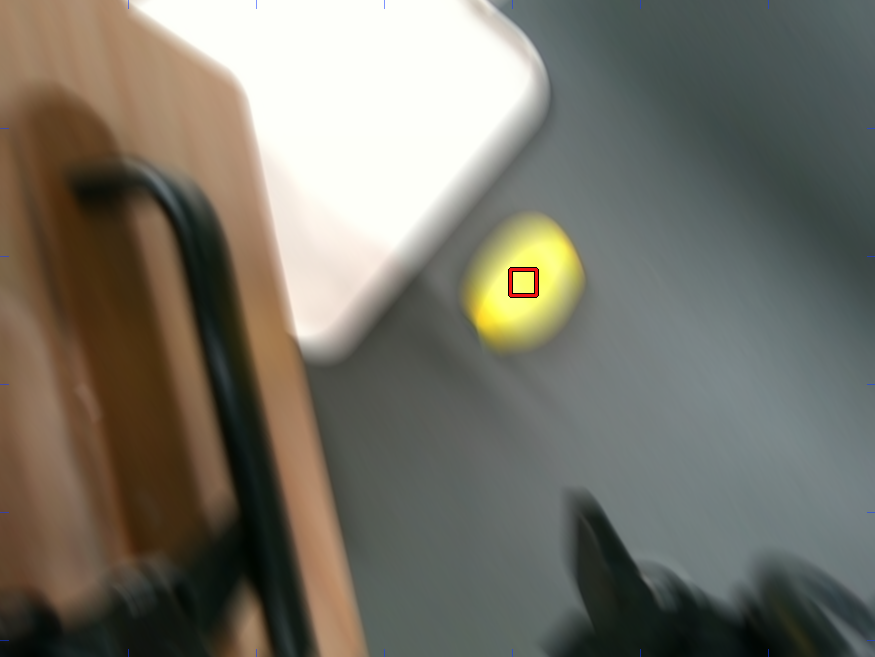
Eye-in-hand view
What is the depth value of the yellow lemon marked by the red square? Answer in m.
0.333
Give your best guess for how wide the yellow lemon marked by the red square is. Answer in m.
0.054
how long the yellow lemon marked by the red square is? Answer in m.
0.087
